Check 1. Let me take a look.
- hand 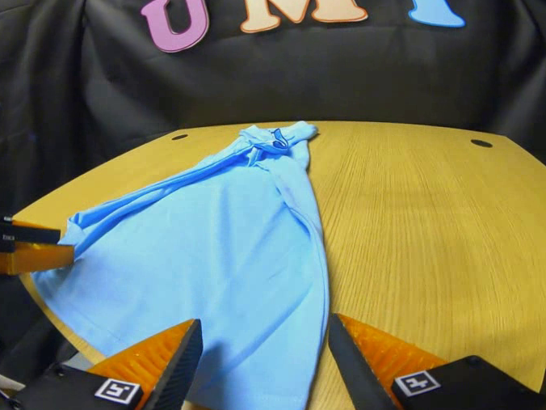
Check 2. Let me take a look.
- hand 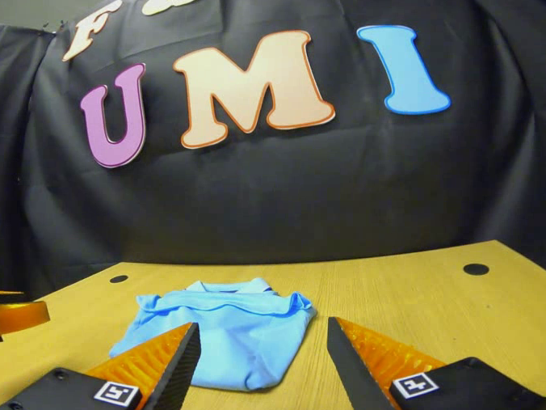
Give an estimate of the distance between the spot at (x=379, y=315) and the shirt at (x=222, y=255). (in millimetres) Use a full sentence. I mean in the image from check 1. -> As the crow flies, the spot at (x=379, y=315) to the shirt at (x=222, y=255) is 140 mm.
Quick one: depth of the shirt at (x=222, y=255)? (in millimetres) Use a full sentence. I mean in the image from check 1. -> The range from the camera to the shirt at (x=222, y=255) is 219 mm.
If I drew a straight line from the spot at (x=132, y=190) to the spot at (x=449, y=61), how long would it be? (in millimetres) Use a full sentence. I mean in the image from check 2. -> Taking depth into account, the spot at (x=132, y=190) and the spot at (x=449, y=61) are 946 mm apart.
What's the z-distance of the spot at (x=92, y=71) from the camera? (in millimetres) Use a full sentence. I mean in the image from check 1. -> Measured from the camera, the spot at (x=92, y=71) is 735 mm away.
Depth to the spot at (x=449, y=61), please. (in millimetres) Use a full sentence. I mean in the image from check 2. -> The estimated depth of the spot at (x=449, y=61) from the camera is 452 mm.
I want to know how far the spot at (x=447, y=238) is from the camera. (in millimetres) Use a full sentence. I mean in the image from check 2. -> Looking through the camera, the spot at (x=447, y=238) is about 524 mm away.
